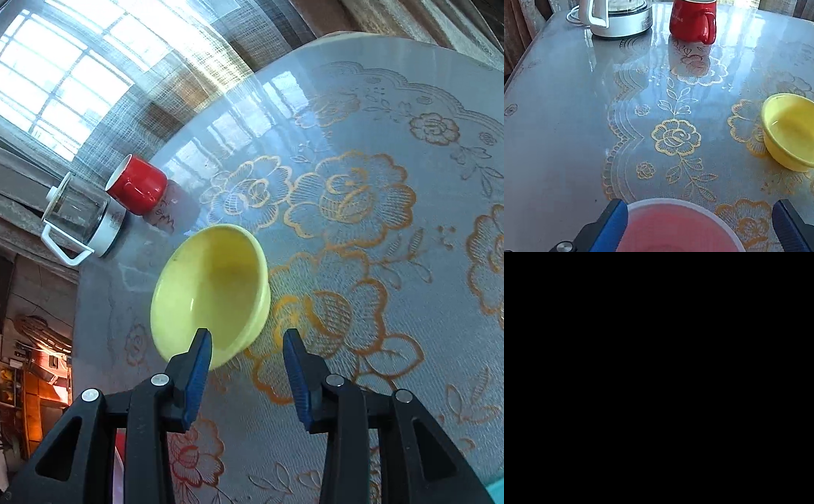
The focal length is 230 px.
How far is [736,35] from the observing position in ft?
1.49

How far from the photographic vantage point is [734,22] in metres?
0.50

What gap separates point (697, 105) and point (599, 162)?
5.86 inches

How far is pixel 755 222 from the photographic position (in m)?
0.20

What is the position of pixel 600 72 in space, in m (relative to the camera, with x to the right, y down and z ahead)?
(-0.096, -0.085, 0.351)

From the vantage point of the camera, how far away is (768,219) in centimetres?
19.7

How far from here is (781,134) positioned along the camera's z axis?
10.43 inches

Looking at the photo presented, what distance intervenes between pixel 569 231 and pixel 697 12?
0.38 metres

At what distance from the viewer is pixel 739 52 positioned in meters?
0.40

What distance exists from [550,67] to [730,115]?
12.57 inches

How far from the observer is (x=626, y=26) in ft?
1.31

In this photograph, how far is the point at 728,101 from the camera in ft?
1.02

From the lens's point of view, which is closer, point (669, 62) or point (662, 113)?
point (662, 113)

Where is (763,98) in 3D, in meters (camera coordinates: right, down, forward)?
(0.157, -0.044, 0.317)

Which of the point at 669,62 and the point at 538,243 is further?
the point at 669,62

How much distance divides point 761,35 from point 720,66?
20.2cm

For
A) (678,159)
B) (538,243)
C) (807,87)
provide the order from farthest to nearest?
(807,87) > (678,159) > (538,243)

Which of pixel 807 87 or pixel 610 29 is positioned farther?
pixel 610 29

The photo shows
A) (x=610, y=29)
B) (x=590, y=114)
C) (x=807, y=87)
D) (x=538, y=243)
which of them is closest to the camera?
(x=538, y=243)

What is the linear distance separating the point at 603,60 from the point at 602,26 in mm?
70

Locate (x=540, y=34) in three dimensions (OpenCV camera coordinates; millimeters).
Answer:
(-299, -223, 469)

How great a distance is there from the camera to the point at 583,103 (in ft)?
1.01

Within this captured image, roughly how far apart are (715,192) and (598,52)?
31.8 centimetres
